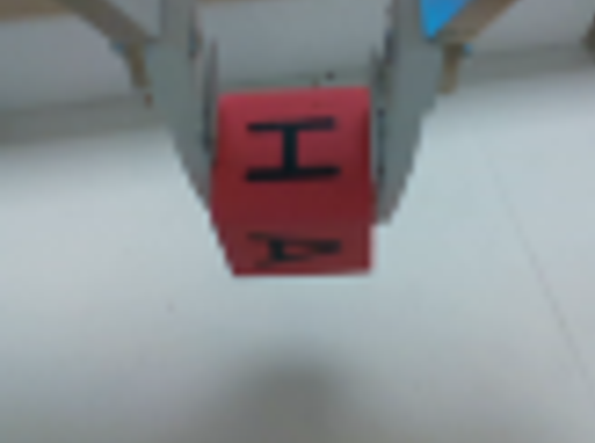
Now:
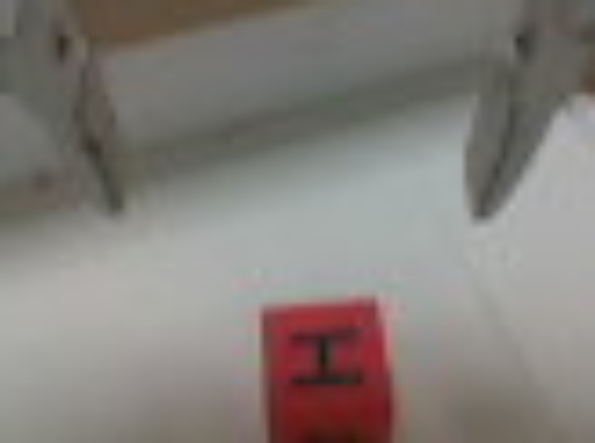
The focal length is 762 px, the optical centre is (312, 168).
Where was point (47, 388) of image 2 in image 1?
[146, 281]
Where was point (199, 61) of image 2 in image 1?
[304, 13]
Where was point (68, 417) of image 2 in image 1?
[165, 308]
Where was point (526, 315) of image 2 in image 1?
[562, 279]
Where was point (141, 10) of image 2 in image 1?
out of view
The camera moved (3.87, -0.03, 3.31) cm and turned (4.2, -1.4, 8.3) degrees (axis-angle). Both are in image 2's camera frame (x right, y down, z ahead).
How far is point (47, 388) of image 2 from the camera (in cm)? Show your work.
Same point in image 1: (146, 281)
Lens distortion: small
With the camera's turn undone = (146, 281) rotated by (-4.2, 1.4, -8.3) degrees = (185, 360)
Disparity in x = 185 − 47 = 138 px
Pixels from centre = 185 − 312 = -127 px
Depth = (focal length × move right − pixels from centre × move ahead) / disparity = (762 × 3.87 − (-127) × 3.31) / 138 = (2948.94 − (-420.37)) / 138 = 3369.31 / 138 = 24.4 cm
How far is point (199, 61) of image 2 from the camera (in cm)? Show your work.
Same point in image 1: (304, 13)
Lens distortion: small
With the camera's turn undone = (304, 13) rotated by (-4.2, 1.4, -8.3) degrees = (305, 72)
Disparity in x = 305 − 199 = 106 px
Pixels from centre = 305 − 312 = -7 px
Depth = (focal length × move right − pixels from centre × move ahead) / disparity = (762 × 3.87 − (-7) × 3.31) / 106 = (2948.94 − (-23.17)) / 106 = 2972.11 / 106 = 28.0 cm
